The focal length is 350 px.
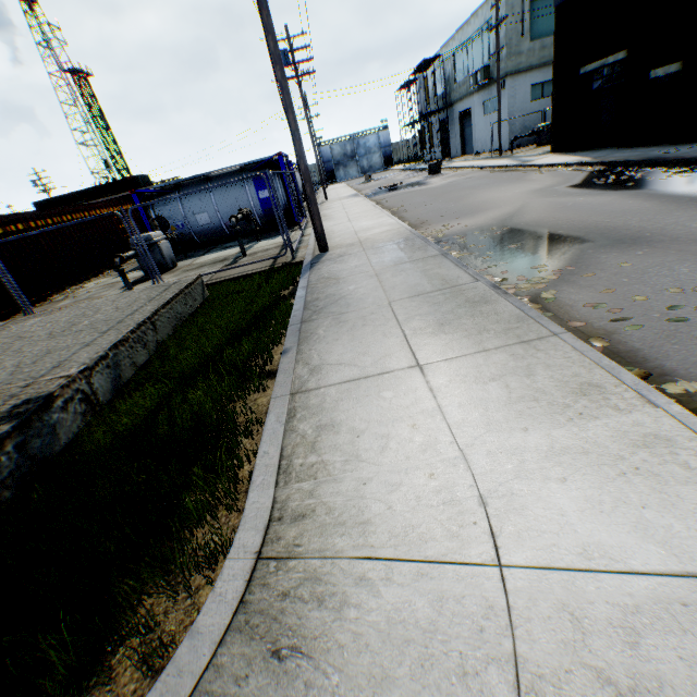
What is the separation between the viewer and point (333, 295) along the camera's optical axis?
595 cm

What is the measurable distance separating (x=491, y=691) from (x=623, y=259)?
570cm

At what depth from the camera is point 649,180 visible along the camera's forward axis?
9055mm

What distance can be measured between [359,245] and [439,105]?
40283 mm

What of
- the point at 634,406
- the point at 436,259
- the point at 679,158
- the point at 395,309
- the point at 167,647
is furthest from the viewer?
the point at 679,158

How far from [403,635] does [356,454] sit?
1156 millimetres

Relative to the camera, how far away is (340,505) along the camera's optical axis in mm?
2225

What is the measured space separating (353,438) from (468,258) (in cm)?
519

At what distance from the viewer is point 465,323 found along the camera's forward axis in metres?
3.99

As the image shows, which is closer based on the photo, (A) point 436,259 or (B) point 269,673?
(B) point 269,673

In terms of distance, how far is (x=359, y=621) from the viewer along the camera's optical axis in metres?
1.64

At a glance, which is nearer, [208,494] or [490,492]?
[490,492]

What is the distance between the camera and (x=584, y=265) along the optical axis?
205 inches

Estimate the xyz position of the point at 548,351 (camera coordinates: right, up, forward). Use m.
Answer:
(1.82, -0.02, 3.18)

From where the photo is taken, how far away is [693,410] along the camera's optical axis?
2.50m

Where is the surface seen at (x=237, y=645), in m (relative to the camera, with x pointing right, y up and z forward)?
(-0.53, -1.42, 1.67)

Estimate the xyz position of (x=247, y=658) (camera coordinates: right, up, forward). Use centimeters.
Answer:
(-47, -143, 161)

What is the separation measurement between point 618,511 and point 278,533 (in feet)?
6.21

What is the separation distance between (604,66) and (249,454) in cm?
2087

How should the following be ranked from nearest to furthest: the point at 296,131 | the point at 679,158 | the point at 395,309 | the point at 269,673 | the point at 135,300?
the point at 269,673 < the point at 395,309 < the point at 135,300 < the point at 296,131 < the point at 679,158

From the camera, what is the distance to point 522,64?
81.2 feet

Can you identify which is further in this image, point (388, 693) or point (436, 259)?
point (436, 259)

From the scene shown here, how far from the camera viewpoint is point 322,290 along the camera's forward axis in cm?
637
